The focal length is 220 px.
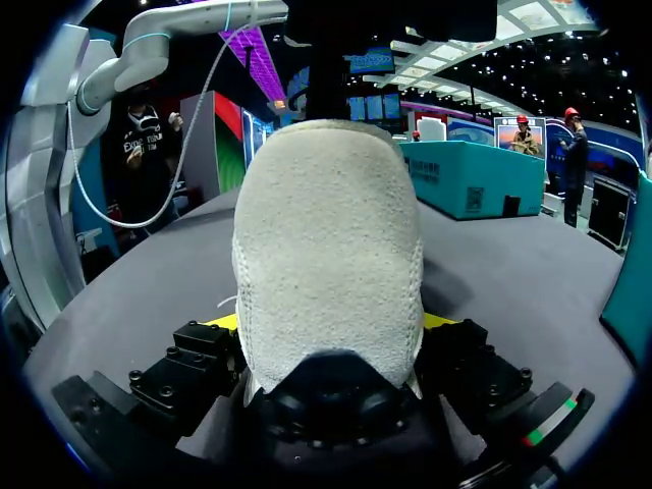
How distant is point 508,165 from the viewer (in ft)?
0.977

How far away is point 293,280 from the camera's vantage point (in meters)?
0.061

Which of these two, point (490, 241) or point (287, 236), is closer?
point (287, 236)

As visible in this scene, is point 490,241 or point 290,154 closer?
point 290,154

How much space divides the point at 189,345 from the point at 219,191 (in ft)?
14.667

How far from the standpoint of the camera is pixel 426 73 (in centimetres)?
523.3

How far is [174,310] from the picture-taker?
0.153 metres

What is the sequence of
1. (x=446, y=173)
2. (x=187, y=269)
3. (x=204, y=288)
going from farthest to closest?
(x=446, y=173) > (x=187, y=269) > (x=204, y=288)

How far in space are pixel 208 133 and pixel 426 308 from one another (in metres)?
4.697

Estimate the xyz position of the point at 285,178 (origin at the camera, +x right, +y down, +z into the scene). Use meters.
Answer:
(-0.014, -0.017, 0.063)

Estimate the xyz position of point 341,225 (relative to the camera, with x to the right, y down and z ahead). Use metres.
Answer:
(0.003, -0.002, 0.062)

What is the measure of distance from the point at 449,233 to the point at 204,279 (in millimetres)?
332

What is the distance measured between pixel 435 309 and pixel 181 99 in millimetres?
5356

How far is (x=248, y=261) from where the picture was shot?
0.211 ft

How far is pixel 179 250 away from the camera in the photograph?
283 millimetres

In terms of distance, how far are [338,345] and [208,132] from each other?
185.93 inches

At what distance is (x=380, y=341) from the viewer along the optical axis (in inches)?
2.36

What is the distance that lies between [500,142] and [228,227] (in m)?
7.093

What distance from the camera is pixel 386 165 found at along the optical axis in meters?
0.066

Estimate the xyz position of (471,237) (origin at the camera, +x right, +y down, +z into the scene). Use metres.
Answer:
(0.207, 0.005, 0.271)

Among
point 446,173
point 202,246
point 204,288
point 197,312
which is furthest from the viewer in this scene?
point 446,173

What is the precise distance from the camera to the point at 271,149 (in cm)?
6.5
